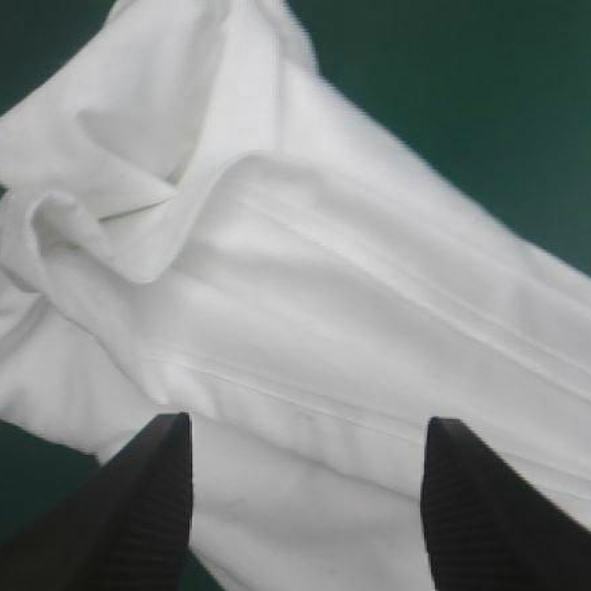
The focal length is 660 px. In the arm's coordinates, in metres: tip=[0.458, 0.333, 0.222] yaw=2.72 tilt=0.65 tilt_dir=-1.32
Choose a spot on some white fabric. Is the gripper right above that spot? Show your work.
White fabric: at (211, 243)
Where the gripper would land: (449, 423)
Gap right in the image ≈ -0.081 m
Gap up in the image ≈ 0.063 m
Image right, in the arm's axes = (cos(yaw), sin(yaw)) = (cos(2.72), sin(2.72)) = (-0.912, 0.409)
Image up, in the arm's axes = (-sin(yaw), cos(yaw)) = (-0.409, -0.912)
Move = gap right * image right + gap up * image up = -0.081 * (-0.912, 0.409) + 0.063 * (-0.409, -0.912) = (0.048, -0.091) m
Target = tip + move = (0.458, 0.333) + (0.048, -0.091) = (0.506, 0.242) m
Length of the move = sqrt(0.048^2 + (-0.091)^2) = 0.103 m
Lined up (within 0.02 m)? 0.103 >= 0.02, so no
